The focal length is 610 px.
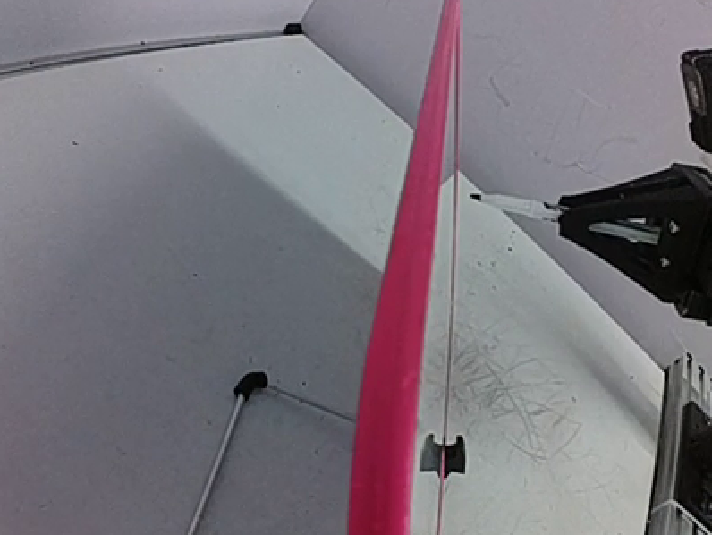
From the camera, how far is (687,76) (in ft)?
0.931

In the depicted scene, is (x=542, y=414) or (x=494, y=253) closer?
(x=542, y=414)

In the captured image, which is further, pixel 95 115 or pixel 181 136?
pixel 181 136

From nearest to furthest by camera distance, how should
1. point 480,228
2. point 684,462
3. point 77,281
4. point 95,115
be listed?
point 77,281, point 95,115, point 684,462, point 480,228

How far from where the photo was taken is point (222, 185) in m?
0.524

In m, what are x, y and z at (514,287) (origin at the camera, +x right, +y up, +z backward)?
(0.180, -0.022, -0.677)

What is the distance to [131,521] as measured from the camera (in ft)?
0.960

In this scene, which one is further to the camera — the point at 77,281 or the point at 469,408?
the point at 469,408

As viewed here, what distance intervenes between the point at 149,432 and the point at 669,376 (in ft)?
2.272

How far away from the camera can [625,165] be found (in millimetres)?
728

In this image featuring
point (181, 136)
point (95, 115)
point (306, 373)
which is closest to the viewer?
point (306, 373)

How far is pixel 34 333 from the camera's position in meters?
0.334

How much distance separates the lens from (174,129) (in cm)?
54.0

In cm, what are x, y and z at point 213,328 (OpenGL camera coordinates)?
(-9.9, -4.2, -41.4)

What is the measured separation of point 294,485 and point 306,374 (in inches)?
3.54

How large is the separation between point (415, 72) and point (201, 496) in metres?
0.662

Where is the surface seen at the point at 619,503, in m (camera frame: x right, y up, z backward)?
(0.250, -0.226, -0.513)

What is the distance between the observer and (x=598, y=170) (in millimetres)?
747

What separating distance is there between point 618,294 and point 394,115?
0.394 m

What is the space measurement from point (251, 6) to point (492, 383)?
22.26 inches

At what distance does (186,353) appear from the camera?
15.31 inches

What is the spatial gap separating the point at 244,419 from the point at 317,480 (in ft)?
0.200

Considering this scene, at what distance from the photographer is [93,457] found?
305 mm
